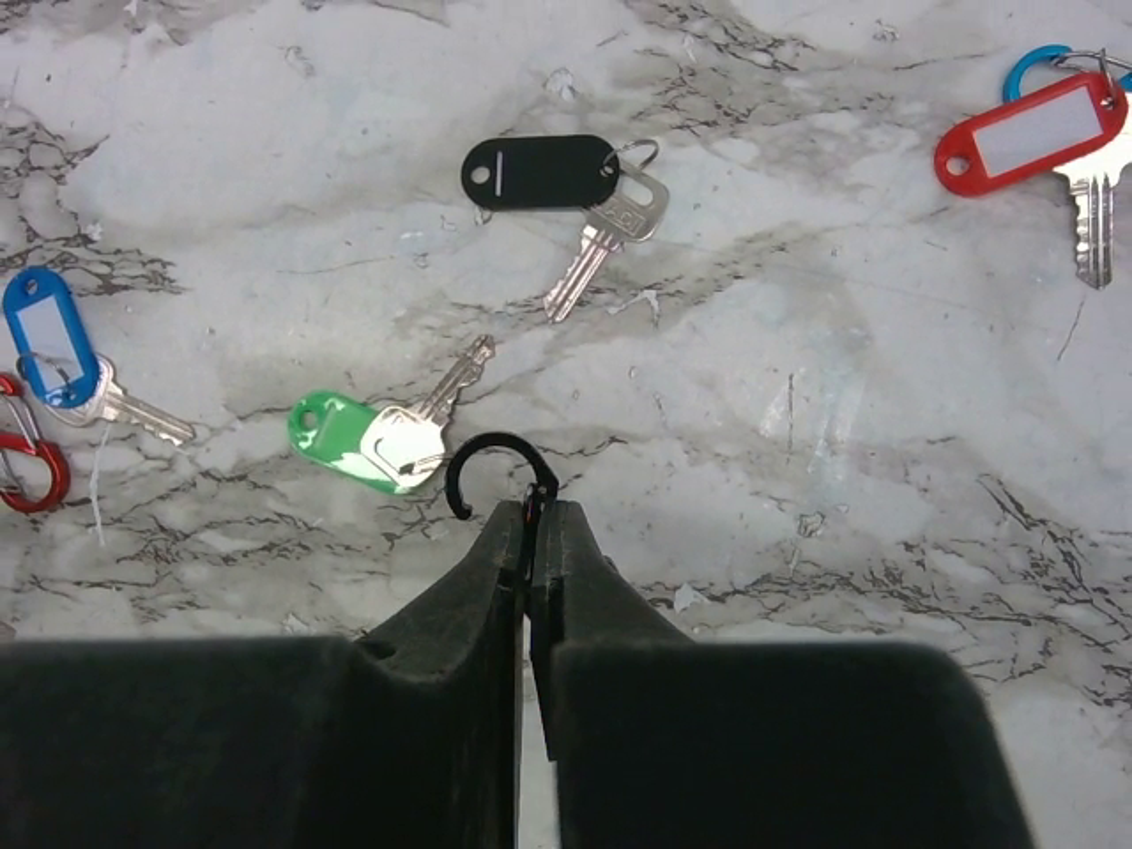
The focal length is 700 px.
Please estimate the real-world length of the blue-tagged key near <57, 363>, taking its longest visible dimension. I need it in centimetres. 4.8 cm
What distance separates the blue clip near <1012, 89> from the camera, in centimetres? 19.9 cm
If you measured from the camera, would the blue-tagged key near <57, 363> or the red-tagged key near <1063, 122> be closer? the red-tagged key
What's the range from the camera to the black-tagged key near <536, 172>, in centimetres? 21.2 cm
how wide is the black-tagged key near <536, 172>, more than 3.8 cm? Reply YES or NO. NO
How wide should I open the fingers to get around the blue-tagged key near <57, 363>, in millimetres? 23 mm
